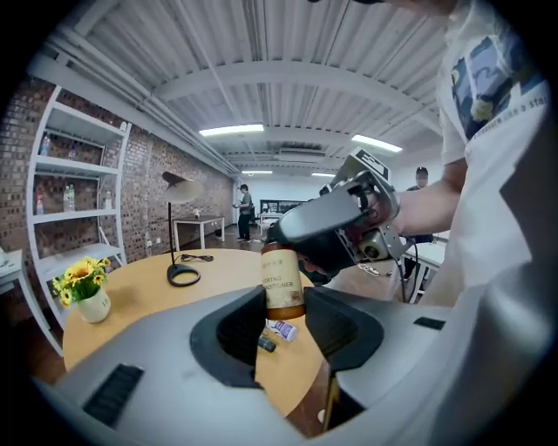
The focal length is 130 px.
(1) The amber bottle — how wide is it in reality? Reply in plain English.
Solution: I'd estimate 1.2 inches.
